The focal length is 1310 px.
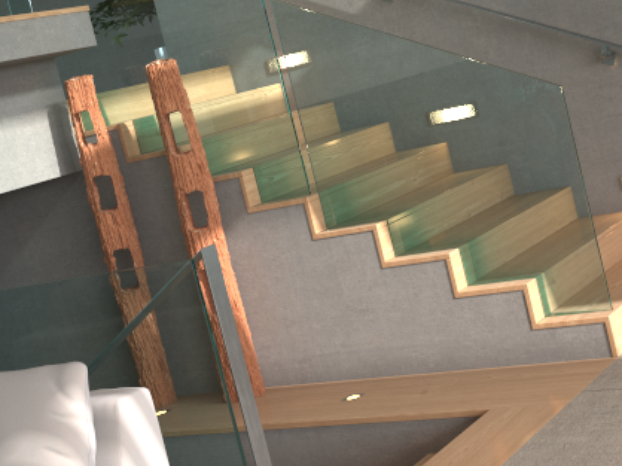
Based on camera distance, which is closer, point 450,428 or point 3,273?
point 450,428

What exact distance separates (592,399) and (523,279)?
33.3 inches

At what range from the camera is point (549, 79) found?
6.67 m

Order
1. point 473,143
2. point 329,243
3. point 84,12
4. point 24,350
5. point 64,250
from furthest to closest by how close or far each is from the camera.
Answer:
1. point 64,250
2. point 84,12
3. point 329,243
4. point 473,143
5. point 24,350

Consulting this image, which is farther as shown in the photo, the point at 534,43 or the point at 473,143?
the point at 534,43

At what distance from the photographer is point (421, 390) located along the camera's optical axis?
218 inches

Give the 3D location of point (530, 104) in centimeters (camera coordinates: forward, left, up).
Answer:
(533, -89, 52)

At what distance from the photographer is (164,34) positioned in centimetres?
625

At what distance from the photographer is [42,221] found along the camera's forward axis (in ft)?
22.5

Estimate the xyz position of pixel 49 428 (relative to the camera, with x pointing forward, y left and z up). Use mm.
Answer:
(3157, 620, -463)

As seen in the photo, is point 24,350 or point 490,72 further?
point 490,72

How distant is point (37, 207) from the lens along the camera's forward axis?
6.84m

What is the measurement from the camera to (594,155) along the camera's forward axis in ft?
21.8

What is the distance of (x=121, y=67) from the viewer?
6.43 m

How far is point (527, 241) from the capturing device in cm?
548

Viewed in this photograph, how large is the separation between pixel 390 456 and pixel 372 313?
0.77 m

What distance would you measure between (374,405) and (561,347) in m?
0.81

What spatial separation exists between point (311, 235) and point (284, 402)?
0.76 metres

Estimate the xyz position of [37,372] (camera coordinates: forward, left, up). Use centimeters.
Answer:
(325, 67, -34)

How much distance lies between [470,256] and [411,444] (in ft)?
2.89

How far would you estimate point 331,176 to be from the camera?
5928mm

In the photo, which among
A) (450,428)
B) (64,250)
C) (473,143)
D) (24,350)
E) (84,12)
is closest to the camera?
(24,350)

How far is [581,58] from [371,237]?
161cm
